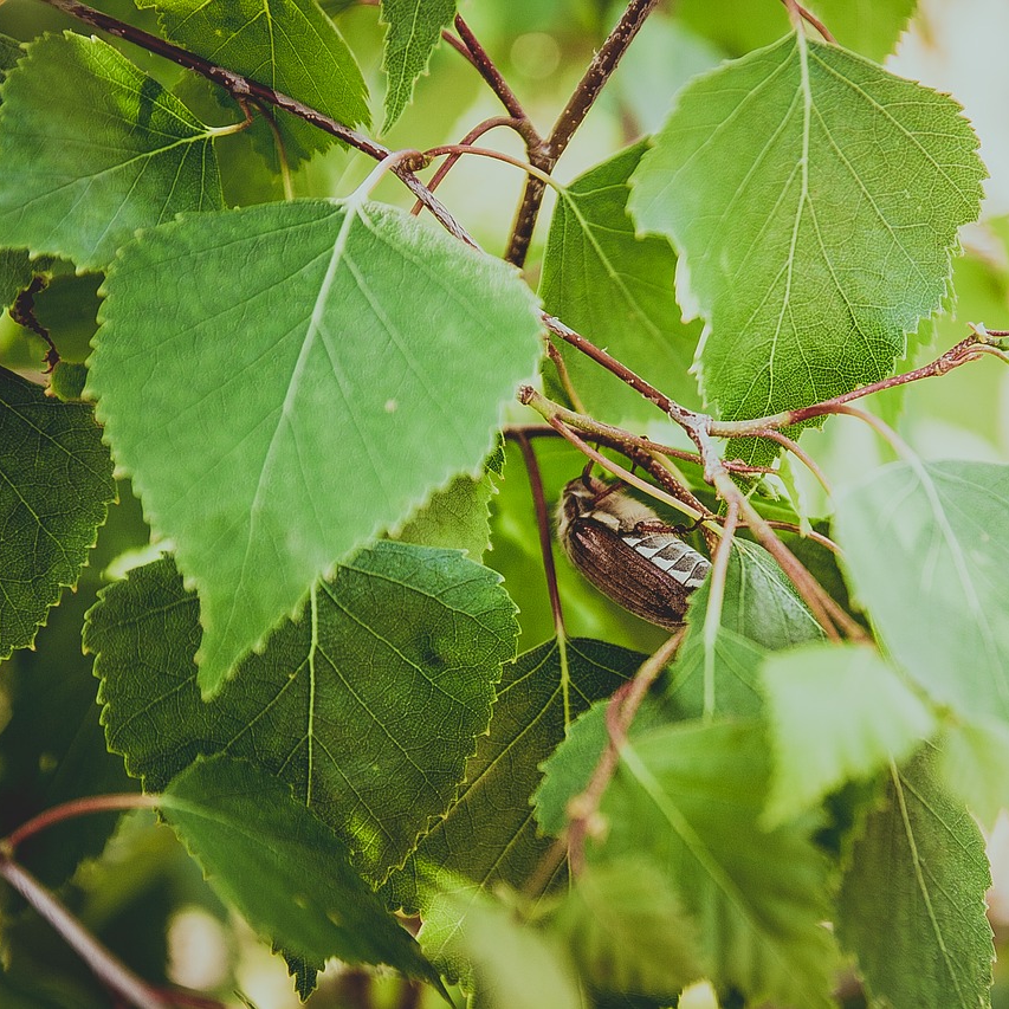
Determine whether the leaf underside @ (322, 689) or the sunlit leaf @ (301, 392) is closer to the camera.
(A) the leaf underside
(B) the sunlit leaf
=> (B)
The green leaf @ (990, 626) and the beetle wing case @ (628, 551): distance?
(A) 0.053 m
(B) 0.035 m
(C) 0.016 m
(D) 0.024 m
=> (A)
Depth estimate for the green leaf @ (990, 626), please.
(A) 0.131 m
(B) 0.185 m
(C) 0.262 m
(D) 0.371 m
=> (A)
